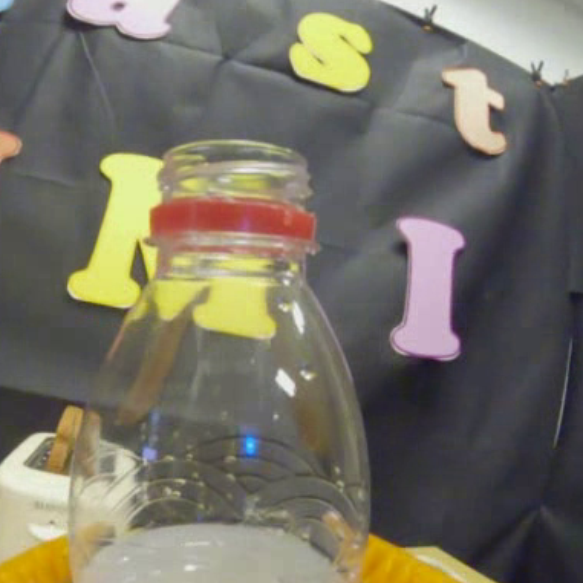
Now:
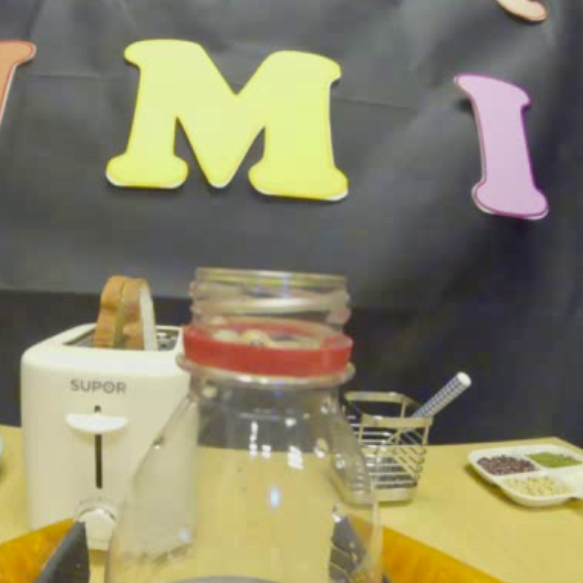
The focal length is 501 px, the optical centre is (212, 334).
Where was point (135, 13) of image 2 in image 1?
[117, 120]
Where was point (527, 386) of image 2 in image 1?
[416, 502]
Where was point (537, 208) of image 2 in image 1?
[450, 351]
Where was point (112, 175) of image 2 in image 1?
[72, 288]
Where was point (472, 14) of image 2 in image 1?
[432, 147]
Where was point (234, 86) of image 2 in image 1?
hidden
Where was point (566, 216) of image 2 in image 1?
[479, 352]
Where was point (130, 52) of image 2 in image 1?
[106, 164]
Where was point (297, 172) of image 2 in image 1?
[236, 302]
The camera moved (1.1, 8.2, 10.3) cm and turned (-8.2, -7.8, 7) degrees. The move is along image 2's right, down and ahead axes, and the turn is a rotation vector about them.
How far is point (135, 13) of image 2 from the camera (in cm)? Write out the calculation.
In image 1: (117, 120)
Lens distortion: too large to triangulate
Depth by eye ≈ 64.9 cm
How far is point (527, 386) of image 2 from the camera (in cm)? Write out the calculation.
In image 1: (416, 502)
Lens distortion: too large to triangulate
Depth by eye ≈ 71.6 cm
